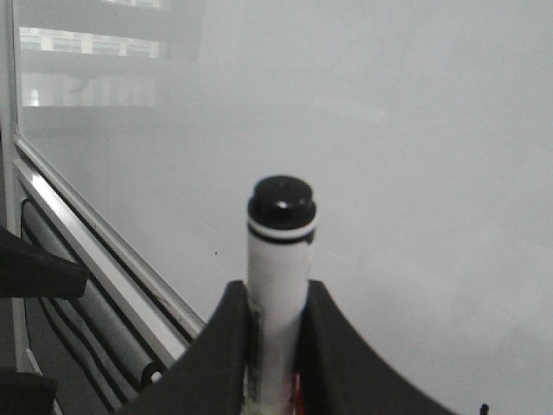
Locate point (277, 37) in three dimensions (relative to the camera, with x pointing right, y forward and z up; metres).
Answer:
(-0.001, 0.253, 0.096)

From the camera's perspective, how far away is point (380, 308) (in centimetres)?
22.7

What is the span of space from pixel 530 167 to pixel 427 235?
0.05 metres

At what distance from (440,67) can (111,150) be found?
1.150 ft

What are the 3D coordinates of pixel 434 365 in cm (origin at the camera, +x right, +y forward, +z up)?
(7.5, 20.8, -8.1)

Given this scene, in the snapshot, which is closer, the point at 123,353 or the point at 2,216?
the point at 123,353

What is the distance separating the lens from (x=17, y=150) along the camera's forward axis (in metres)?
0.64

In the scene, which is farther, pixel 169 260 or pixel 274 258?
pixel 169 260

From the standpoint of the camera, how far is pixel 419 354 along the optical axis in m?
0.21

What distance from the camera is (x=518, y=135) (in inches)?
6.63

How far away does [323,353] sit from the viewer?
7.9 centimetres

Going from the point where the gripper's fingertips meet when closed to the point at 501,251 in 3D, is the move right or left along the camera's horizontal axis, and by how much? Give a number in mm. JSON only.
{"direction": "right", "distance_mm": 92}

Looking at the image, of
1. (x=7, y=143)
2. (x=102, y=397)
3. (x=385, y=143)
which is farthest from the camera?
(x=7, y=143)

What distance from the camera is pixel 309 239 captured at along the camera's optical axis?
0.291 feet

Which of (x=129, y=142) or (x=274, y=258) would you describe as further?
(x=129, y=142)

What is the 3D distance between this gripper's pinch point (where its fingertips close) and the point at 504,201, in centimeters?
11.3

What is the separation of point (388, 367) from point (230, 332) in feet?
0.10

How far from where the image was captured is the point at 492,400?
0.19m

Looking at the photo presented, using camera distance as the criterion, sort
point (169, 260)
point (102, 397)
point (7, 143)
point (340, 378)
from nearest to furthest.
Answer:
point (340, 378) → point (169, 260) → point (102, 397) → point (7, 143)

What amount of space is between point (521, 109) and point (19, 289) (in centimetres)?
28.0

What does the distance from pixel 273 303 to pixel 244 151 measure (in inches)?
8.20

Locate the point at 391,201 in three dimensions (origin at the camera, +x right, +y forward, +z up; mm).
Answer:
(56, 213, -1)

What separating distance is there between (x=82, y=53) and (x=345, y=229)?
0.37 metres

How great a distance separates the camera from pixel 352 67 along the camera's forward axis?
219 millimetres

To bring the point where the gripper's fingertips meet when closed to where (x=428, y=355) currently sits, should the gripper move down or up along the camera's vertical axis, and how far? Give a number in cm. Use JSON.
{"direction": "down", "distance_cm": 4.5}

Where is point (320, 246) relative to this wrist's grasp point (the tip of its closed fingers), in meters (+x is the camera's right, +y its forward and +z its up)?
(0.023, 0.137, 0.003)

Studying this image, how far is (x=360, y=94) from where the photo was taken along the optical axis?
0.714 ft
